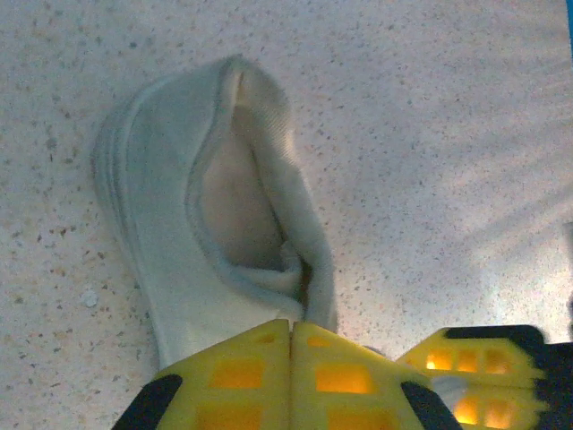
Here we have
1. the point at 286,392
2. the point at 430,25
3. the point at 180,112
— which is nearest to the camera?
the point at 286,392

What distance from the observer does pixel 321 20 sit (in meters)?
0.240

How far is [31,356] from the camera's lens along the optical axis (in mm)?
147

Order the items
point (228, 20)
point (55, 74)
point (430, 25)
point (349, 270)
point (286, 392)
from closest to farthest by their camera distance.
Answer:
point (286, 392) < point (55, 74) < point (228, 20) < point (349, 270) < point (430, 25)

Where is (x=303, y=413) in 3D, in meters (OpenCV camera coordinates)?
(0.003, 0.031, 0.055)

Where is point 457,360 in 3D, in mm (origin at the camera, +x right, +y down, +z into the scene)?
(74, 63, 150)

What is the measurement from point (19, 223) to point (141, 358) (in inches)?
3.28

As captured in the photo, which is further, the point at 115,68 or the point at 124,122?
the point at 115,68

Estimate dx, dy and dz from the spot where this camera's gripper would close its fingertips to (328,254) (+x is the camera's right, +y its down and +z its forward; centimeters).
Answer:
(1.5, -1.9, 4.0)

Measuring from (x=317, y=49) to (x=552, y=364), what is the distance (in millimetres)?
216

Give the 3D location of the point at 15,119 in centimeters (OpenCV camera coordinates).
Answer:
(-11.5, -4.0, 14.6)

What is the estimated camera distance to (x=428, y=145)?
0.303 meters

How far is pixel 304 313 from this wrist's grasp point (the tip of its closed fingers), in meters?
0.032

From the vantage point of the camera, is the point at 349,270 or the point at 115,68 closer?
the point at 115,68

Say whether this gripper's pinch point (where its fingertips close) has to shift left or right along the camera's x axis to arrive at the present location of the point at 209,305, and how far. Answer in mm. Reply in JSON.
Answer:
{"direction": "left", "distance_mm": 27}

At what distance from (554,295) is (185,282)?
0.505 m

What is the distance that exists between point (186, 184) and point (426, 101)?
0.863 ft

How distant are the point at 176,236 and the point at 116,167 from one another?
0.137ft

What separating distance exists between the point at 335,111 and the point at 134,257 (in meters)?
0.174

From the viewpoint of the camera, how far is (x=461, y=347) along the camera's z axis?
0.151 metres

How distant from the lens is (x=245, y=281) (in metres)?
0.120

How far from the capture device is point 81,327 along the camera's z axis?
0.158 metres

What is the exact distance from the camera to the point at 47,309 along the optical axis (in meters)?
0.151

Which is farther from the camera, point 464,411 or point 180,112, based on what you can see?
point 464,411

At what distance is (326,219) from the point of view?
23.8 cm

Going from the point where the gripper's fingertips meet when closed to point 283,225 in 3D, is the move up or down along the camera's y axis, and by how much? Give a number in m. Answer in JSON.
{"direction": "up", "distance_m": 0.030}

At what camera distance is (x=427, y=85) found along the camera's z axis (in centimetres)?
30.5
